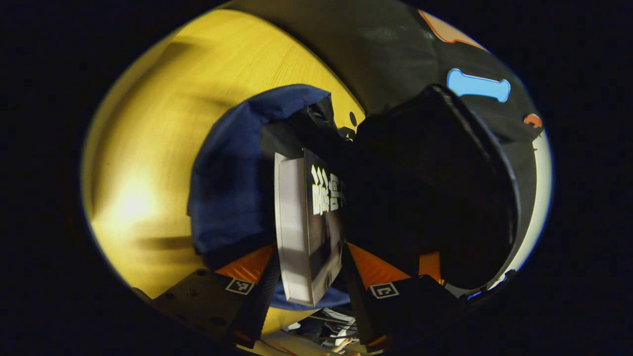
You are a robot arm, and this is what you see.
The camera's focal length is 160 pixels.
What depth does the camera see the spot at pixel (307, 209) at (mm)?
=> 99 mm.
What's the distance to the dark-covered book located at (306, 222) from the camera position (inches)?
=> 3.8 in.
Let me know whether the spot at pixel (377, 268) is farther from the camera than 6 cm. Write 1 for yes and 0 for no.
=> 1
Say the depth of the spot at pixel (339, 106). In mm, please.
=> 397 mm.
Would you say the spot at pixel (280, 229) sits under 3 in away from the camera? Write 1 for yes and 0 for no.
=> 0
